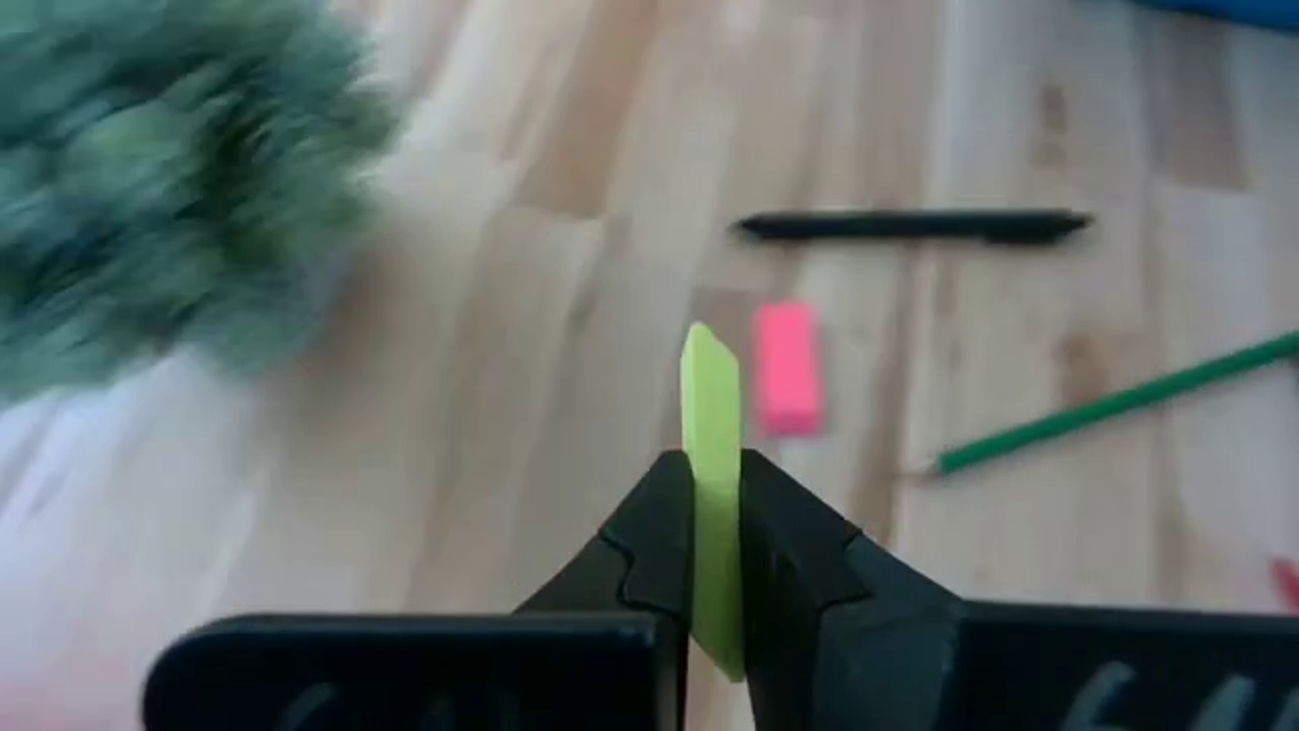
I'm about to grab the pink eraser at (792, 396). How wide is it in cm? Digits only.

2.4

How long is the pink eraser at (792, 396) from one end to the other in cm? Digits only.

5.2

How far away does the yellow eraser at (711, 366) sit from the point where this was shot in cm? Digits only.

10.1

